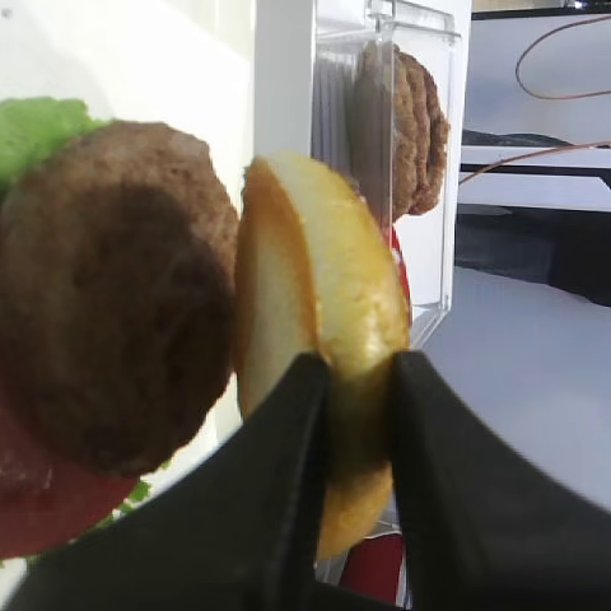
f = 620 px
I'm trying to aim at the bun @ <318, 289> — tell me the sideways and up/down shift.
1. left by 0.7 cm, down by 2.7 cm 2. left by 0.7 cm, up by 2.7 cm
2.
